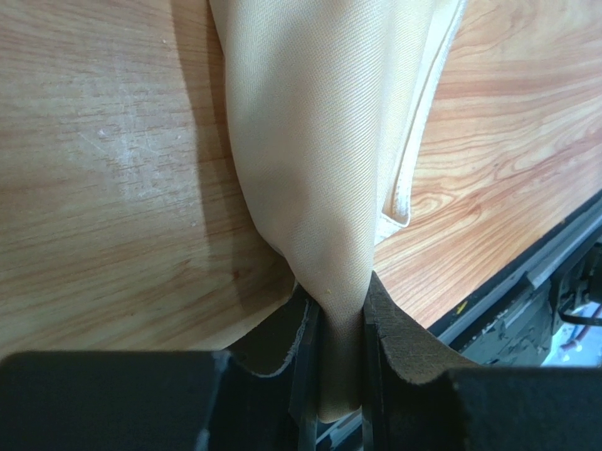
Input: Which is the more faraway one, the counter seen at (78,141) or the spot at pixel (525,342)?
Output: The spot at pixel (525,342).
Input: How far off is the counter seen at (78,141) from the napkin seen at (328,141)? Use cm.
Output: 5.7 centimeters.
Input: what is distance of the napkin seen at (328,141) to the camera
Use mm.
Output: 104 millimeters.
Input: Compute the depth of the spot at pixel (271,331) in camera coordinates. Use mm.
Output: 89 millimeters.
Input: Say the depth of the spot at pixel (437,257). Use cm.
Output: 21.3 centimeters.
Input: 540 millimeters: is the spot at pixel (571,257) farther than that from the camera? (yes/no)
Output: No.
